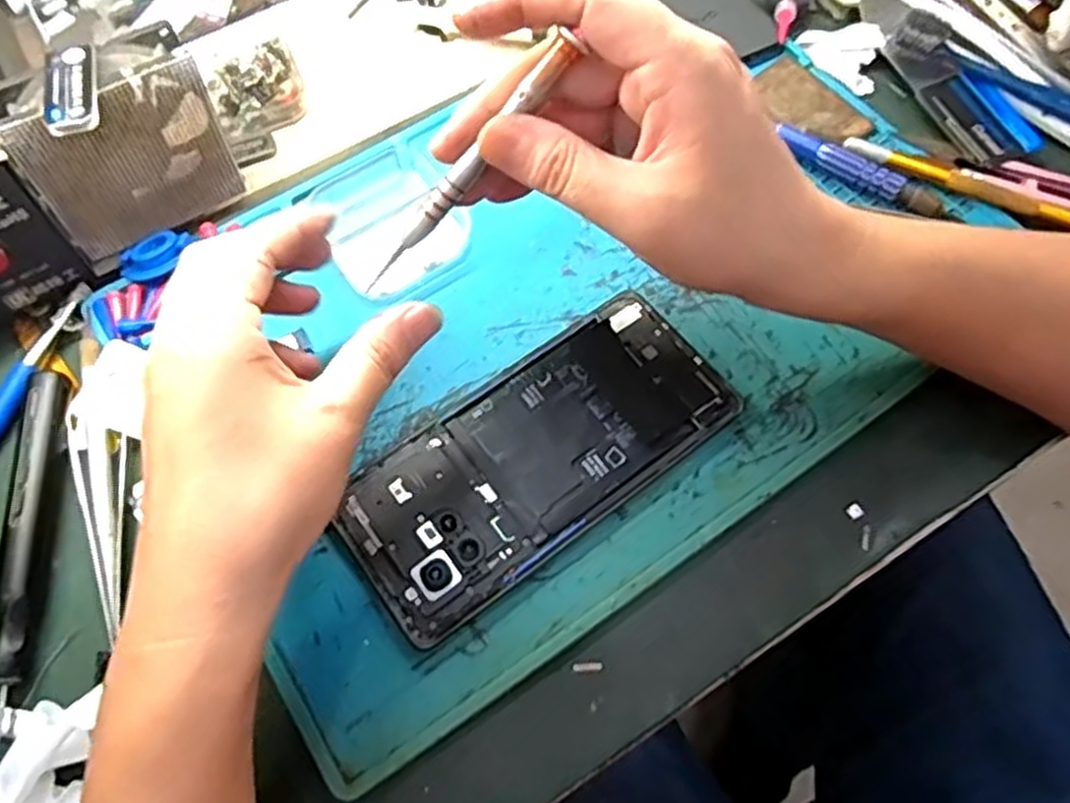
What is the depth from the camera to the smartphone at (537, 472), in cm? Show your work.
Edge pixels: (370, 584), (686, 341)
True size across the line of sight ≈ 16.1 cm
Size in pixels = √((686 − 370)² + (584 − 341)²) = 399 px
Focal length ≈ 780 px
Distance = focal length × true size / size in pixels = 780 × 16.1 / 399 = 31.5 cm
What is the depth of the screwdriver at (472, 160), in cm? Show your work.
Edge pixels: (568, 32), (368, 292)
True size across the line of sight ≈ 11.5 cm
Size in pixels = √((568 − 368)² + (292 − 32)²) = 328 px
Distance = focal length × true size / size in pixels = 780 × 11.5 / 328 = 27.3 cm
